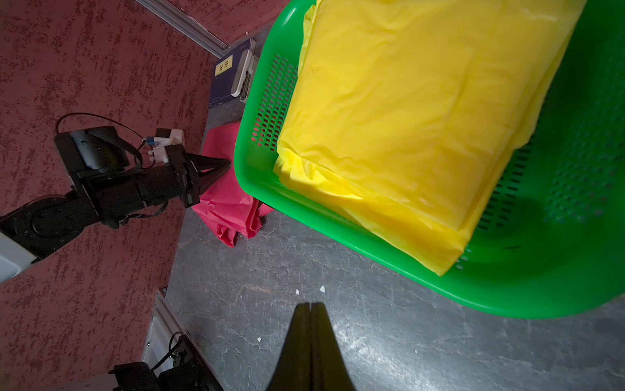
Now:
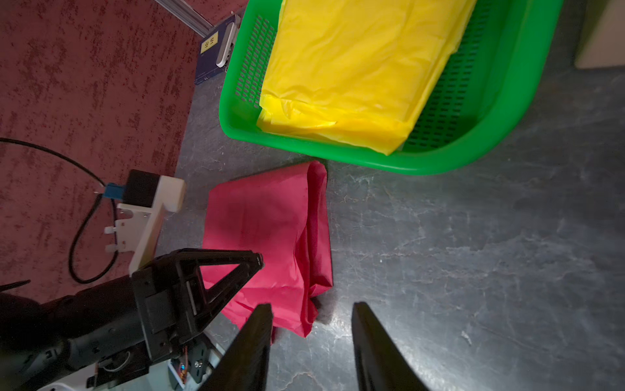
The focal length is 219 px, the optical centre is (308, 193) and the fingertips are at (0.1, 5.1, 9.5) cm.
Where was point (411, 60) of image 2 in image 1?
[467, 149]
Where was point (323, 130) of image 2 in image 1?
[351, 206]
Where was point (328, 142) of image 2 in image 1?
[358, 228]
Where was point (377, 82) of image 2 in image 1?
[422, 168]
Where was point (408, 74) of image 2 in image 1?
[463, 167]
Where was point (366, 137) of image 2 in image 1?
[408, 237]
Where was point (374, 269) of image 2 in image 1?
[408, 360]
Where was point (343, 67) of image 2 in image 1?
[377, 137]
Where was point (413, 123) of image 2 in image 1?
[470, 232]
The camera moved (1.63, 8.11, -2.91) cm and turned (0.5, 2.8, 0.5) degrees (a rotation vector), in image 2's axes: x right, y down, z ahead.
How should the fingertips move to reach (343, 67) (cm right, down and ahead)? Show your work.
Same point in image 1: (377, 137)
Lens distortion: small, but non-square pixels can throw off triangulation
Estimated depth ≈ 24.5 cm
Right of the camera ≈ 3.9 cm
Down from the camera ≈ -13.0 cm
Offset = (right, down, depth) - fingertips = (3.9, -13.0, 24.5) - (0.1, 5.1, 9.5) = (3.8, -18.1, 15.0) cm
Between the fingers? no
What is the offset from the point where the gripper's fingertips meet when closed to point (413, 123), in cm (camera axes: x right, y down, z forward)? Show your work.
Same point in image 1: (470, 232)
Lens distortion: small
Without the rotation = (470, 232) rotated by (-0.5, -2.8, -0.5) degrees = (455, 231)
Disparity in y = 231 - 123 = 108 px
Pixels from centre = 231 - 193 = 38 px
Depth = (focal length * move down - pixels from centre * move ahead) / disparity = (219 * 8.11 - 38 * (-2.91)) / 108 = (1776.09 - (-110.58)) / 108 = 1886.67 / 108 = 17.5 cm
Right of the camera ≈ 8.4 cm
Down from the camera ≈ -5.2 cm
Offset = (right, down, depth) - fingertips = (8.4, -5.2, 17.5) - (0.1, 5.1, 9.5) = (8.3, -10.3, 8.0) cm
Between the fingers? no
